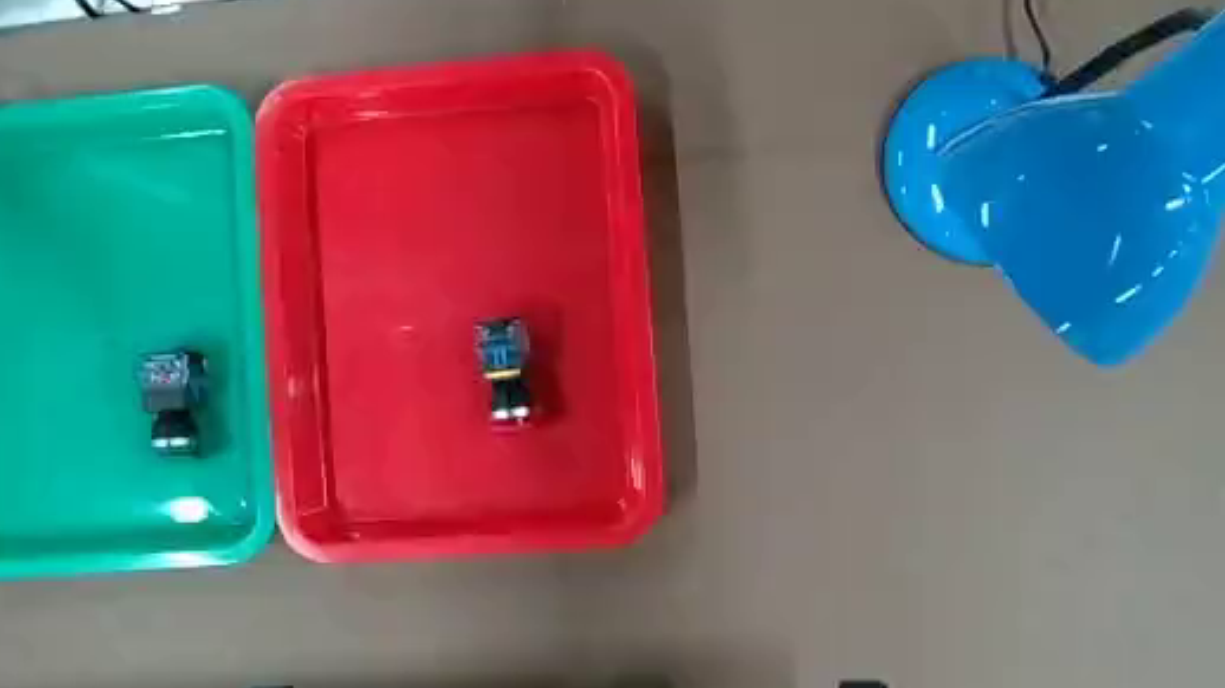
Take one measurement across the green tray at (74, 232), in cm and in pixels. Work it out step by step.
Actual size ≈ 33.0 cm
Opposite edges: (70, 99), (96, 571)
Apparent size = √((96 − 70)² + (571 − 99)²) = 473 px
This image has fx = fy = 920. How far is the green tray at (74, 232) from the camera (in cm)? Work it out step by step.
Depth = focal length × actual size / apparent size = 920 × 33.0 / 473 = 64.2 cm
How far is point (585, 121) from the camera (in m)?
0.638
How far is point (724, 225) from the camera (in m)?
0.633
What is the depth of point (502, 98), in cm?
63.0
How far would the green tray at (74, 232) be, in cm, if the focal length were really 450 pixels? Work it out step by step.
Depth = focal length × actual size / apparent size = 450 × 33.0 / 473 = 31.4 cm
